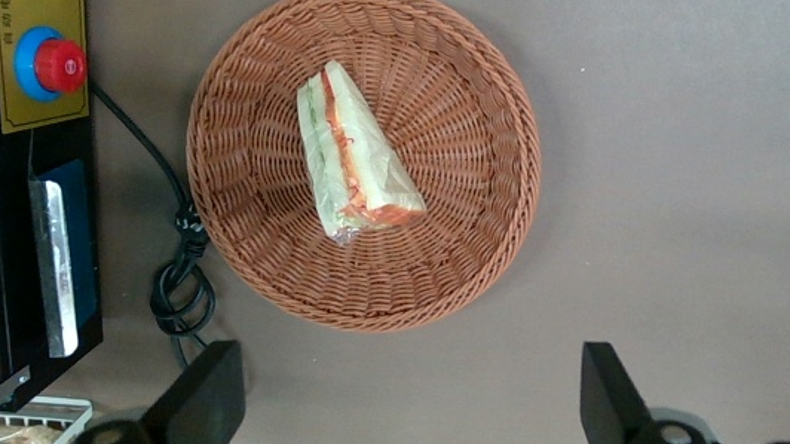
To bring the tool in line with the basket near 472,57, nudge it right.
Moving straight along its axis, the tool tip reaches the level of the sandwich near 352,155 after 10.5 inches.
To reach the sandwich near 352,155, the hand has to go left.
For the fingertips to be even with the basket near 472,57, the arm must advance 12.0 inches.
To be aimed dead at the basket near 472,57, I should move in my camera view up.
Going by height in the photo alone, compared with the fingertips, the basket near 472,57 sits higher.
